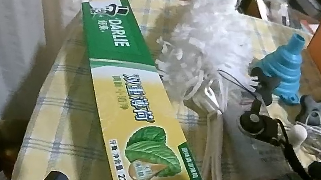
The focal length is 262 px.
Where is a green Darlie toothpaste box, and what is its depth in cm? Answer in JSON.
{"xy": [132, 101], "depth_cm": 19.1}
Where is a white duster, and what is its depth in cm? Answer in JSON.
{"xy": [209, 37], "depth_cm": 23.7}
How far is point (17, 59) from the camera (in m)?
0.390
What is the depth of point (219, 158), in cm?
20.3
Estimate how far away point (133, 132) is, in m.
0.173
